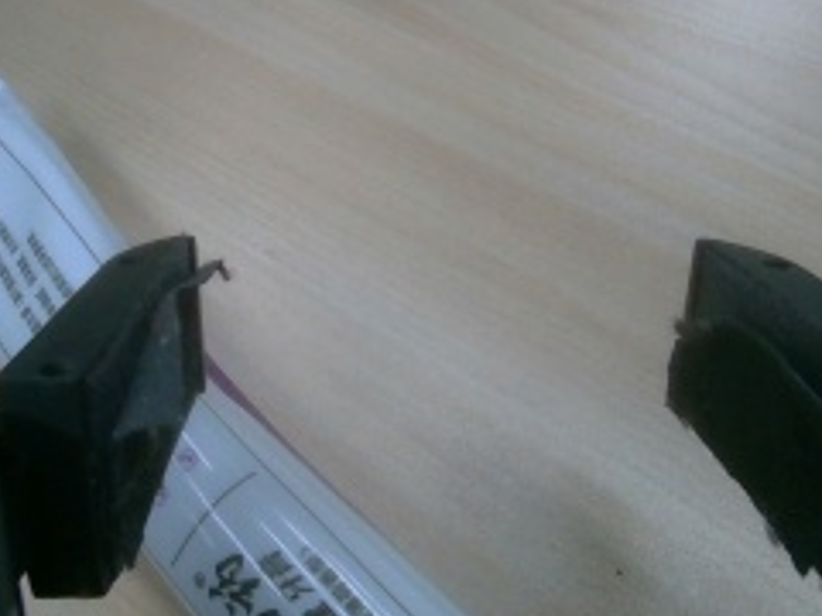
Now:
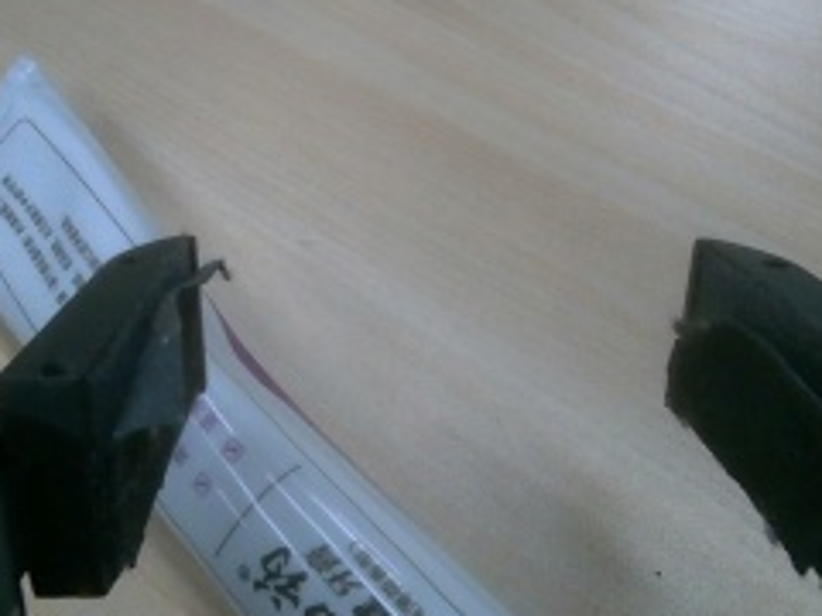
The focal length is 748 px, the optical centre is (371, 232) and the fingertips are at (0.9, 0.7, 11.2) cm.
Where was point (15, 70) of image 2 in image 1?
out of view
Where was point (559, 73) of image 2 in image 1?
[524, 78]
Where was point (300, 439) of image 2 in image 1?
[257, 446]
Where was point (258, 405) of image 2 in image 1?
[216, 414]
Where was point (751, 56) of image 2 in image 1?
[714, 57]
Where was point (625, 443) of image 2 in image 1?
[586, 442]
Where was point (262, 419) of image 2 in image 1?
[219, 427]
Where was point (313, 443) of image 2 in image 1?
[271, 449]
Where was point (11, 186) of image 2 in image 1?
out of view
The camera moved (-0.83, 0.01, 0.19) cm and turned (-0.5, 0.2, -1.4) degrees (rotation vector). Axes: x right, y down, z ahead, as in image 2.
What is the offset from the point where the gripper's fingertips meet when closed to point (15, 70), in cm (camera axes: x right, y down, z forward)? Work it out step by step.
In image 1: out of view, so can't triangulate
Depth by eye: about 17.4 cm
Right of the camera = (x - centre x) * depth / focal length = (15 - 371) * 17.4 / 748 = -8.3 cm
Down from the camera = (y - centre y) * depth / focal length = (70 - 232) * 17.4 / 748 = -3.8 cm
From the fingertips = (right, down, depth) - fingertips = (-8.3, -3.8, 17.4) - (0.9, 0.7, 11.2) = (-9.2, -4.5, 6.2) cm
Between the fingers? no
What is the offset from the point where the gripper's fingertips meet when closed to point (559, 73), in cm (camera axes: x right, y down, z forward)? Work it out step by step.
In image 1: (524, 78)
Lens distortion: small
Corrected for the turn = (524, 78) rotated by (0.5, -0.2, 1.4) degrees = (525, 75)
Parallax in x = 525 - 559 = -34 px
Pixels from centre = 525 - 371 = 154 px
Depth = (focal length * move right - pixels from centre * move ahead) / parallax = (748 * (-0.83) - 154 * 0.19) / (-34) = (-620.84 - 29.26) / (-34) = -650.1 / (-34) = 19.1 cm
Right of the camera = (x - centre x) * depth / focal length = (559 - 371) * 19.1 / 748 = 4.8 cm
Down from the camera = (y - centre y) * depth / focal length = (73 - 232) * 19.1 / 748 = -4.1 cm
From the fingertips = (right, down, depth) - fingertips = (4.8, -4.1, 19.1) - (0.9, 0.7, 11.2) = (3.9, -4.8, 7.9) cm
Between the fingers? no
